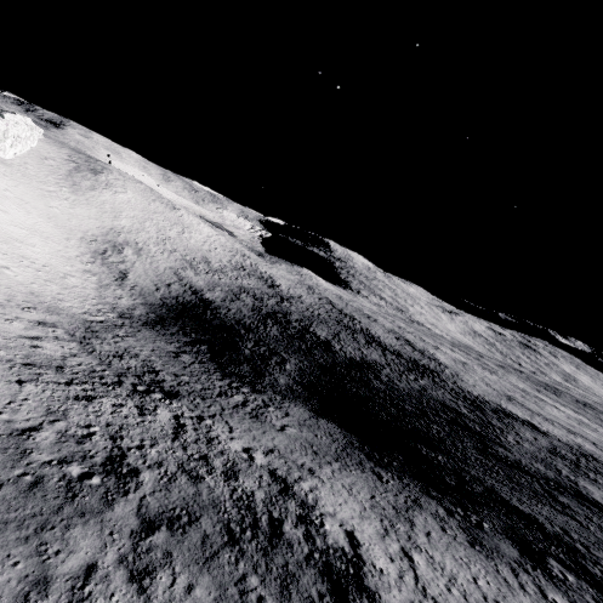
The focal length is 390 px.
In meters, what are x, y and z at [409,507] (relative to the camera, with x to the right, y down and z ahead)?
(6.50, 12.51, 23.85)

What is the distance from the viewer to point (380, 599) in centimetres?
1399

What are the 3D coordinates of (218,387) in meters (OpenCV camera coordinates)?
(-7.94, 8.29, 37.06)

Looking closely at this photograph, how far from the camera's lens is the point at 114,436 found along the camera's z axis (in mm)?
18327

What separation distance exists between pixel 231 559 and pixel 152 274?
64679 mm

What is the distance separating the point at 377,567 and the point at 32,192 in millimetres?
76123

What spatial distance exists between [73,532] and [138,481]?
13.7 feet

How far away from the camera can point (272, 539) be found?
15093 millimetres

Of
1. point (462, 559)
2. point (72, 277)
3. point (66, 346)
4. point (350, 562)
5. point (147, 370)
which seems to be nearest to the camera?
point (350, 562)

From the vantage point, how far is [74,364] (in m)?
26.9

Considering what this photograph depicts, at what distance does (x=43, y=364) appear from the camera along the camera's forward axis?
23984 mm

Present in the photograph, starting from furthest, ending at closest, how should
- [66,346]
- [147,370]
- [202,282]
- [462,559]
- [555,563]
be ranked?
[202,282] → [147,370] → [66,346] → [555,563] → [462,559]

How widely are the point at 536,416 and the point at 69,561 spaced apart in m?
83.2

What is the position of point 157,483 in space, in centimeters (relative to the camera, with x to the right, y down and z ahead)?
(-587, 740, 1568)

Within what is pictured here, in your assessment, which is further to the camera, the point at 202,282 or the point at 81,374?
the point at 202,282

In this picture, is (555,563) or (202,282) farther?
(202,282)

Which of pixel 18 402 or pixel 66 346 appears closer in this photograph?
pixel 18 402

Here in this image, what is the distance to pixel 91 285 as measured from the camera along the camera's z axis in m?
56.1

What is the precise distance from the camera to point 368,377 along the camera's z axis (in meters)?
58.4

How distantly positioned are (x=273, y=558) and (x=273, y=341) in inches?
1927

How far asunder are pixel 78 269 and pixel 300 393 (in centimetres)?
3925

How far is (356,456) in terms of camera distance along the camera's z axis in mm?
30443

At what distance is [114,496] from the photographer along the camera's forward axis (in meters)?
13.6
